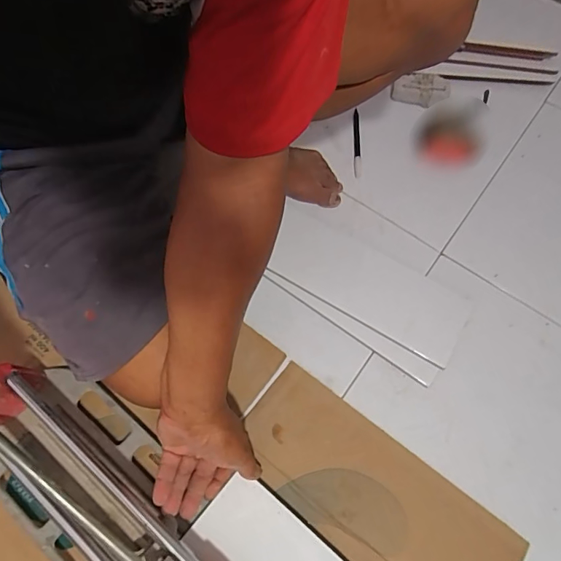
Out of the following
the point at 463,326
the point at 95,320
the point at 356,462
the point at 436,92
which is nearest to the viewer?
the point at 95,320

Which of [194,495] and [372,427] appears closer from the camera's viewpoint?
[194,495]

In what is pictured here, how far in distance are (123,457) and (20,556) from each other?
0.468 feet

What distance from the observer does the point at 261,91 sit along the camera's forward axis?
28.3 centimetres

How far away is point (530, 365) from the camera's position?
56.1 centimetres

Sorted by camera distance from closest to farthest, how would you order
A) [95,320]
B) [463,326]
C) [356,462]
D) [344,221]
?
[95,320] < [356,462] < [463,326] < [344,221]

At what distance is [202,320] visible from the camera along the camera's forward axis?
383 mm

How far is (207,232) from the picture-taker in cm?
36.1

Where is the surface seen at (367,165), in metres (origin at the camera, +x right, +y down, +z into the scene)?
(0.142, -0.187, 0.704)

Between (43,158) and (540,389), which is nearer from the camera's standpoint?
(43,158)

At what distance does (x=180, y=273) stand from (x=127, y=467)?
254 mm

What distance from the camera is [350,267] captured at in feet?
2.069

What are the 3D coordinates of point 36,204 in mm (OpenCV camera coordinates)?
(-236, -74, 417)

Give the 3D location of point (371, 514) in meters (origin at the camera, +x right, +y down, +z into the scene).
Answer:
(0.103, 0.263, 0.484)

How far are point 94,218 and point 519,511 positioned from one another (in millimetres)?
569

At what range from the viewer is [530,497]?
0.501m

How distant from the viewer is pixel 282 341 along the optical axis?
0.567 meters

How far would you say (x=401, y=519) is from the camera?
48.5 cm

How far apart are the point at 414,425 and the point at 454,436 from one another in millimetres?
48

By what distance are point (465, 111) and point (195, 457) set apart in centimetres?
70.0

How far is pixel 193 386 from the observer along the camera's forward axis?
399 mm

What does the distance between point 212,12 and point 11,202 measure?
29.3cm

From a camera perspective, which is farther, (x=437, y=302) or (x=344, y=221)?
(x=344, y=221)
